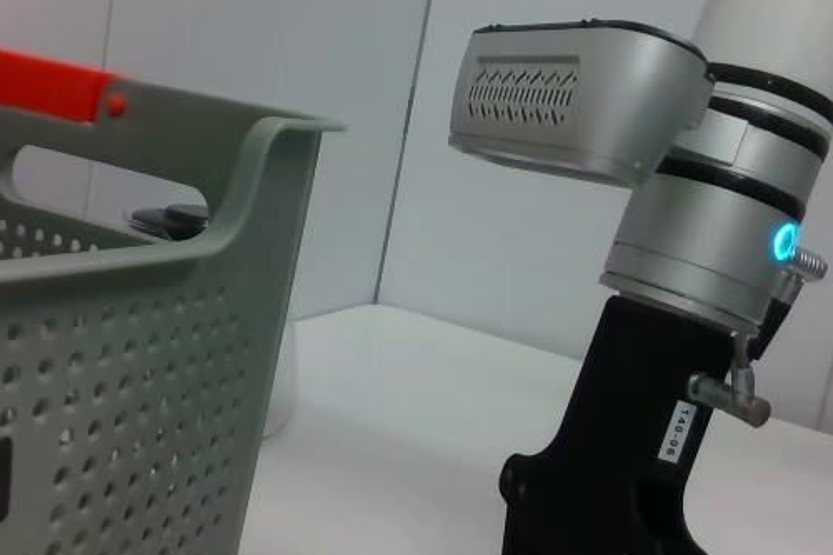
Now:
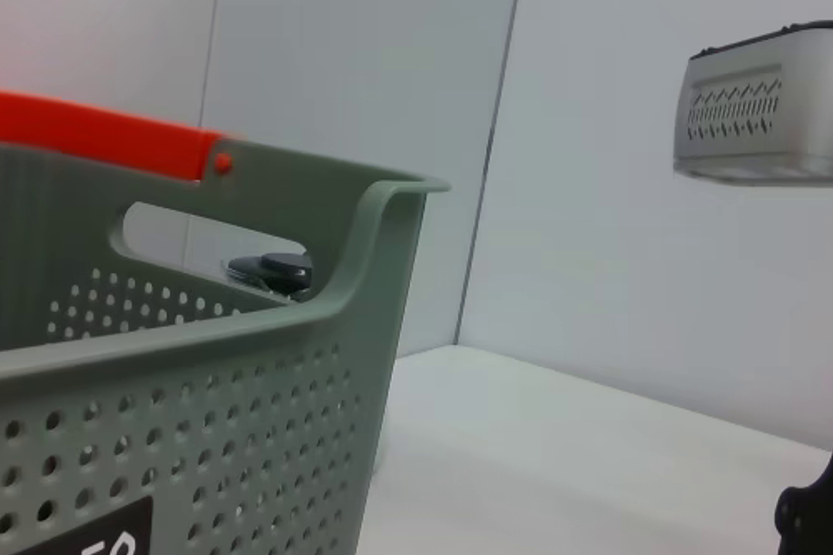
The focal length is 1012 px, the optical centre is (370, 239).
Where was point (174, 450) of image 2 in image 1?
[36, 390]
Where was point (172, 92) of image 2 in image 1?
[72, 35]
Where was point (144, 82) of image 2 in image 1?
[41, 23]
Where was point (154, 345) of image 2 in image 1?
[5, 276]
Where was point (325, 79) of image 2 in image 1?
[238, 28]
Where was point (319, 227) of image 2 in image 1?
[209, 169]
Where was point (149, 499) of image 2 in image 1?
[7, 440]
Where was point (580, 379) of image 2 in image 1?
[496, 337]
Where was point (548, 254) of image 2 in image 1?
[467, 213]
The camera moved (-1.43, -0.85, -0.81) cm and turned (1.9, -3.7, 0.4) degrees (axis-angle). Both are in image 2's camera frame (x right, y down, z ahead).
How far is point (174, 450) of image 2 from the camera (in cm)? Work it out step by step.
Match in image 1: (36, 390)
Lens distortion: small
Corrected for the turn = (36, 390) rotated by (-1.9, 3.7, -0.4) degrees = (107, 423)
Disparity in x = 107 - 174 = -67 px
Pixels from centre = 107 - 370 = -263 px
Depth = (focal length * move right - pixels from centre * move ahead) / disparity = (1012 * (-1.43) - (-263) * (-0.81)) / (-67) = (-1447.16 - 213.03) / (-67) = -1660.19 / (-67) = 24.8 cm
